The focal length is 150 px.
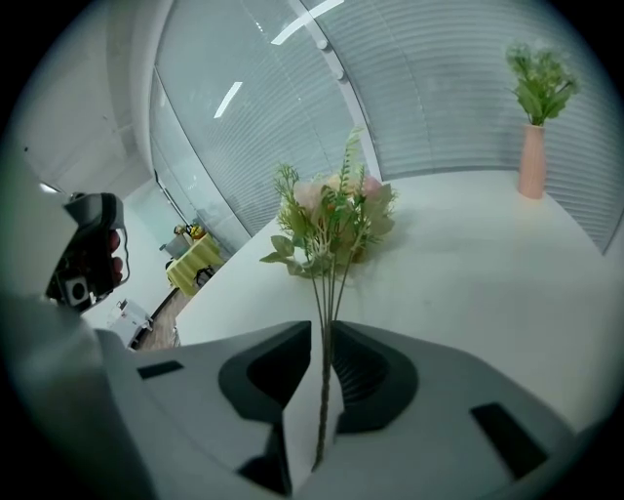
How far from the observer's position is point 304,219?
0.155 m

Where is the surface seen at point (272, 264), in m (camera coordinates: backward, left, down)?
(-0.304, 0.088, 0.035)

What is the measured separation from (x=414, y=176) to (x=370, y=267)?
37.3 centimetres

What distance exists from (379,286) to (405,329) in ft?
0.187

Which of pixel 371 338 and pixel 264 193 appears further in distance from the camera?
pixel 264 193

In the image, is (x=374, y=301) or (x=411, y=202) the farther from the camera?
(x=411, y=202)

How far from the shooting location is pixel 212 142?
65.1cm

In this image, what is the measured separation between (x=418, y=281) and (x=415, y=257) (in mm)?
38

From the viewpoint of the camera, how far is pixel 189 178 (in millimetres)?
1102

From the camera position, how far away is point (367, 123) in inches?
13.08

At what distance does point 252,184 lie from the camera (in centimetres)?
75.0

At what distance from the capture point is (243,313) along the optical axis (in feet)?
0.715

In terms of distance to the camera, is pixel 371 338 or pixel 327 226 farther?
pixel 327 226

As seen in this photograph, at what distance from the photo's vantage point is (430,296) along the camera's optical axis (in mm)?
122

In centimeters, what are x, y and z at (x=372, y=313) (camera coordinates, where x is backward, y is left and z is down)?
(-14.0, -6.1, 6.9)

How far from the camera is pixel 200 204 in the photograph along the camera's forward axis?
1382 mm

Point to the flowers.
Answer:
(331, 220)
